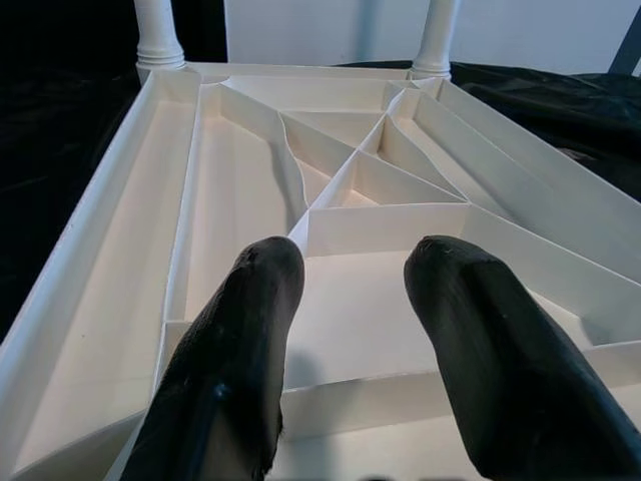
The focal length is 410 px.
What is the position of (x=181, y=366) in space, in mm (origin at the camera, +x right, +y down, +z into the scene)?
(-22, 19, 62)

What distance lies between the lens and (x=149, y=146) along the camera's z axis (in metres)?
0.34

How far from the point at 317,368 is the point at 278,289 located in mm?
113

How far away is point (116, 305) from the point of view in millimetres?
192

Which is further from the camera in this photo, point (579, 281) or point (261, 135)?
point (261, 135)

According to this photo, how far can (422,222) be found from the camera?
261 millimetres

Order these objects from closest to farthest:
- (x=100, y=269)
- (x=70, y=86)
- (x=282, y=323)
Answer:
1. (x=282, y=323)
2. (x=100, y=269)
3. (x=70, y=86)

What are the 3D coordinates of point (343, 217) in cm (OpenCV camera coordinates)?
(1.1, -1.4, 24.6)

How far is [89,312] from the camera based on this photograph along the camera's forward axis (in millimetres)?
187

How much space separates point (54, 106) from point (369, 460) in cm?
44.6

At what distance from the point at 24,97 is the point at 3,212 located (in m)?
0.24

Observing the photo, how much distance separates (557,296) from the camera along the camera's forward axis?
0.23 metres

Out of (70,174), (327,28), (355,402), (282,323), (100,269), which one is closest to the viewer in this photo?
(282,323)

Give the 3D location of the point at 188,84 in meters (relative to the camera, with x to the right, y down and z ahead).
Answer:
(-0.141, -0.163, 0.422)

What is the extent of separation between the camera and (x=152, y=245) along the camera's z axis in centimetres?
23.2

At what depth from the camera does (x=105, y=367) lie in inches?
6.47

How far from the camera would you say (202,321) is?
0.07 meters

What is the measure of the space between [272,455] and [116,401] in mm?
110

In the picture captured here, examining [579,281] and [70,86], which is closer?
[579,281]

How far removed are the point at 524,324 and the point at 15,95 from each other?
0.53m

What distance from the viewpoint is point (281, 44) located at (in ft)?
2.08

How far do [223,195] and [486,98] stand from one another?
1.176 feet

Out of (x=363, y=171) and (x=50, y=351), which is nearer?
(x=50, y=351)
